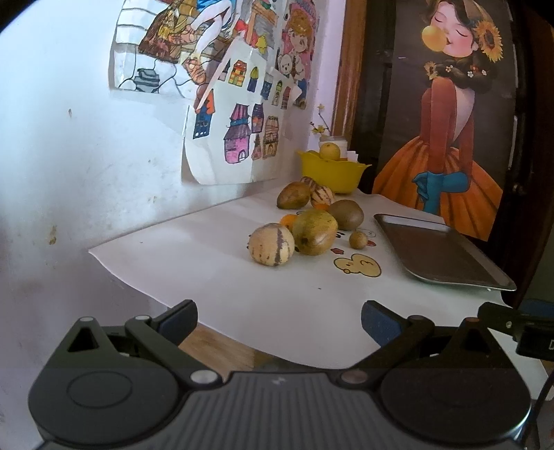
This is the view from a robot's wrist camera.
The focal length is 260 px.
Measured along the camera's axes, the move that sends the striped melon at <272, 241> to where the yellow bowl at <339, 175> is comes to 16.8 cm right, 17.3 cm up and 40.1 cm forward.
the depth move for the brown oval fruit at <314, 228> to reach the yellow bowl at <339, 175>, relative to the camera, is farther
